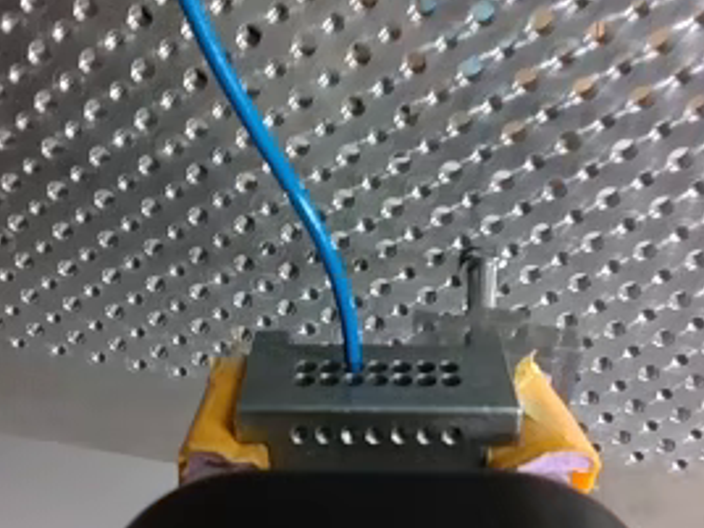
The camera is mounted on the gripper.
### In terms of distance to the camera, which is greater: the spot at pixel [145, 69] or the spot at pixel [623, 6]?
spot at pixel [145, 69]

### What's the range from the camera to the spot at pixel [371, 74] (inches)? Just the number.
11.4

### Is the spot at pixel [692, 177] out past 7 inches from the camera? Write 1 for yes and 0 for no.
1

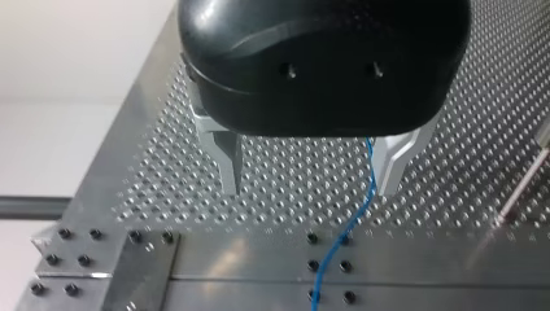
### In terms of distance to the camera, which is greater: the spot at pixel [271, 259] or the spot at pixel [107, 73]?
spot at pixel [107, 73]

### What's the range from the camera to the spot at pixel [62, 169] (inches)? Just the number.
56.2

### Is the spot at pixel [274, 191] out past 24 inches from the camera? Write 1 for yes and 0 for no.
0

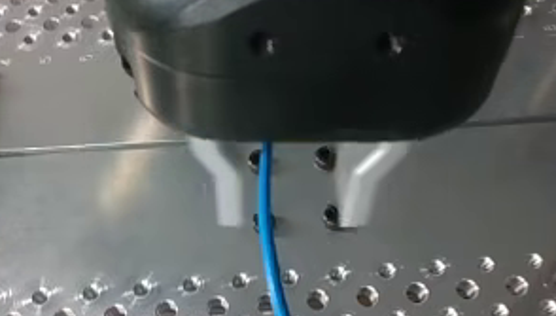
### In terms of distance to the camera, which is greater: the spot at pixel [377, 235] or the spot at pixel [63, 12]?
spot at pixel [63, 12]

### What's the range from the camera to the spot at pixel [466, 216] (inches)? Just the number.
9.8

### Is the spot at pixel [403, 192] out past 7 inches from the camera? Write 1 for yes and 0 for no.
1

